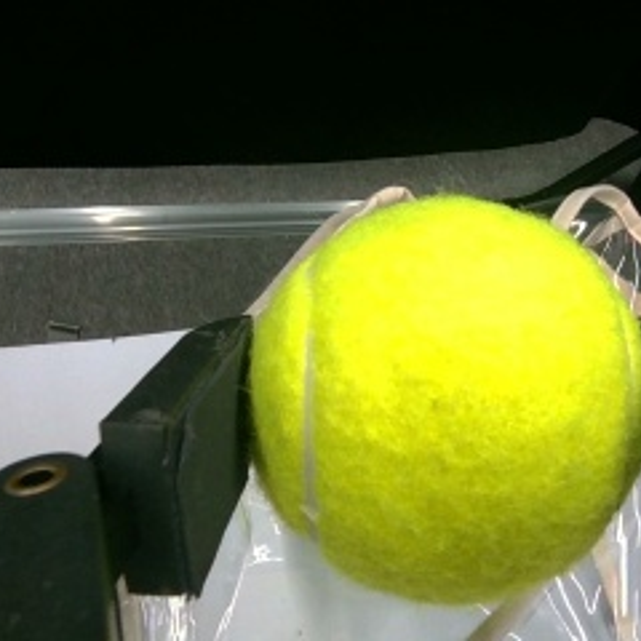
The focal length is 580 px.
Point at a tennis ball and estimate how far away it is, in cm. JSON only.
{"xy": [452, 377], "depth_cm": 7.2}
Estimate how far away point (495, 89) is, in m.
1.292
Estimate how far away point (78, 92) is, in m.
1.021
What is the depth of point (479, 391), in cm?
7.2
